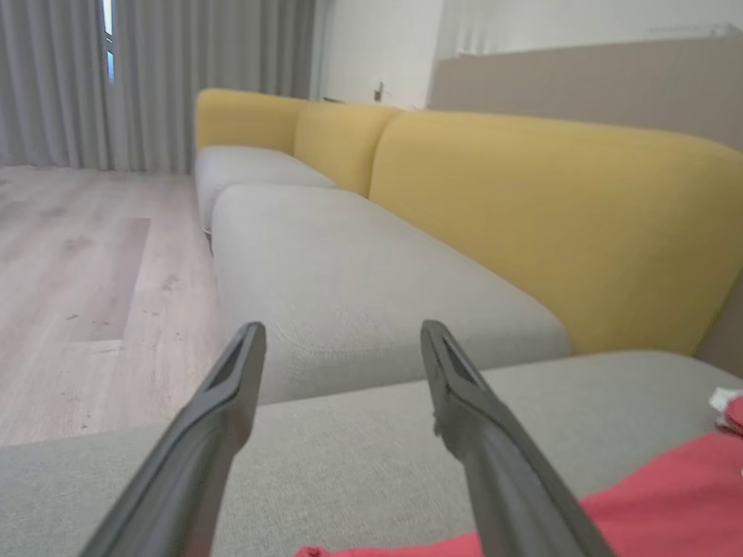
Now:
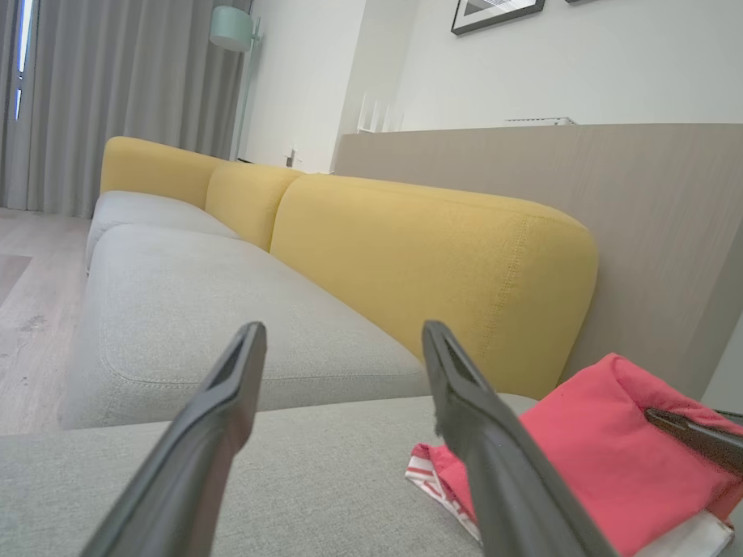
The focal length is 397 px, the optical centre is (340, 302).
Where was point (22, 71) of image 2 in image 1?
[109, 33]
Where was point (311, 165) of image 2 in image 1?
[403, 98]
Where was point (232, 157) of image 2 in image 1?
[314, 94]
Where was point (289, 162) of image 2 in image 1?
[378, 96]
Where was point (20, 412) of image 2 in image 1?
[182, 364]
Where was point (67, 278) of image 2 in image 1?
[184, 236]
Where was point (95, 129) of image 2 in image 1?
[182, 81]
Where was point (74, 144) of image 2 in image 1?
[164, 101]
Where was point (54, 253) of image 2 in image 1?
[167, 212]
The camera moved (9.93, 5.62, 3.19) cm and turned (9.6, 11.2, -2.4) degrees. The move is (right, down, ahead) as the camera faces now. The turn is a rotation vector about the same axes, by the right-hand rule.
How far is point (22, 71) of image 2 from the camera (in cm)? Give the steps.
In image 1: (109, 33)
Lens distortion: too large to triangulate
Estimated depth ≈ 258.0 cm
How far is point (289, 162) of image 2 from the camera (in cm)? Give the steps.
In image 1: (378, 96)
Lens distortion: small
With the camera's turn undone = (378, 96) rotated by (-9.6, -11.2, 2.4) degrees = (307, 175)
Shift in x = 307 - 289 = 18 px
Pixels from centre = 307 - 340 = -33 px
Depth = (focal length × move right - pixels from centre × move ahead) / shift = (397 × 9.93 - (-33) × 3.19) / 18 = (3942.21 - (-105.27)) / 18 = 4047.48 / 18 = 224.9 cm
